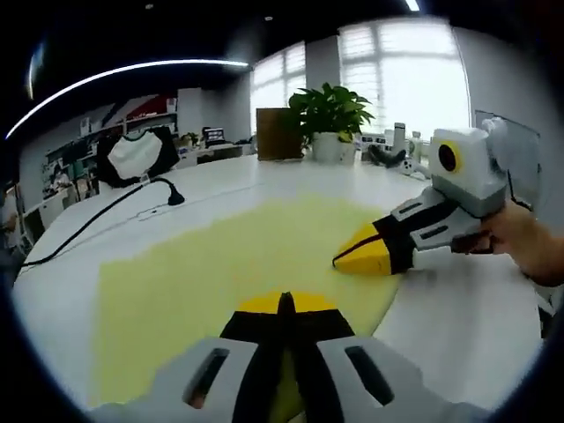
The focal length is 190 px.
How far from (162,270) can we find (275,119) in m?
0.799

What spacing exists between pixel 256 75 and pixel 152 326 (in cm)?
453.5

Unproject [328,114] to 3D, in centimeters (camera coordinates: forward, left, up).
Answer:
(69.9, -16.8, 40.2)

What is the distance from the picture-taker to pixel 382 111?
188.4cm

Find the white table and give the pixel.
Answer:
[441,326]

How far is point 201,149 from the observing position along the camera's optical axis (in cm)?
262.7

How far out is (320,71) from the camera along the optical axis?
223.5 centimetres

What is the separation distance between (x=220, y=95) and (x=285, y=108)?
503.6 centimetres

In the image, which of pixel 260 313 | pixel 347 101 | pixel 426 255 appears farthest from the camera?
pixel 347 101

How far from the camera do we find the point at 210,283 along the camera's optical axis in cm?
13.5

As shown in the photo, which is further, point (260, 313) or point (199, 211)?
point (199, 211)

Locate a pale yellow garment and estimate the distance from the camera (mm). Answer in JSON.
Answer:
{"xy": [220, 264], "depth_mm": 159}

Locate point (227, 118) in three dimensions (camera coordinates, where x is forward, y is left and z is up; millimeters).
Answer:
(4529, 1696, 2523)

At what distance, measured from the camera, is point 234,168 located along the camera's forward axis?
26.26 inches

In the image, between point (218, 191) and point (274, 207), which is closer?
point (274, 207)

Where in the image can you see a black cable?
(86, 224)

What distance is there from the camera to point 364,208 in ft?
0.907

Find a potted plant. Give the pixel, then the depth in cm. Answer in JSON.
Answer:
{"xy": [326, 115], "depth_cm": 70.2}

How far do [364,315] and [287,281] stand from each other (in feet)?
0.215

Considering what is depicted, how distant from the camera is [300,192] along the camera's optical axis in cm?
36.7

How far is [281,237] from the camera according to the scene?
202 millimetres
